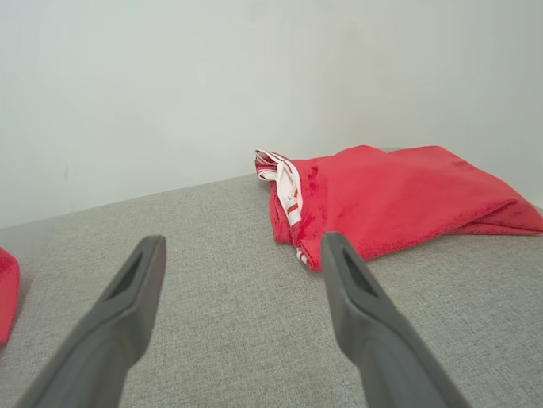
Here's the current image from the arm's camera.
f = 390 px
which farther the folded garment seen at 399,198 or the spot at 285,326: the folded garment seen at 399,198
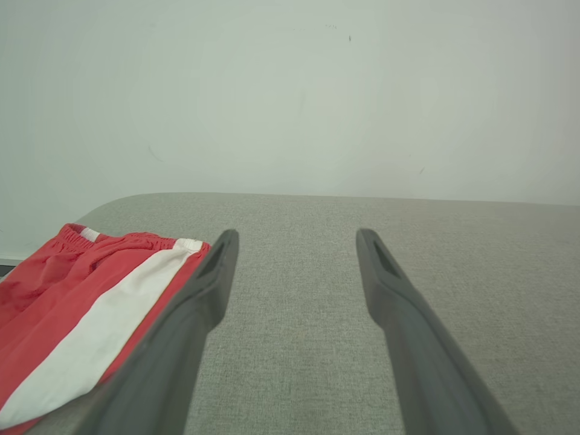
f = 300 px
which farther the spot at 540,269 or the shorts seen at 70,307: the spot at 540,269
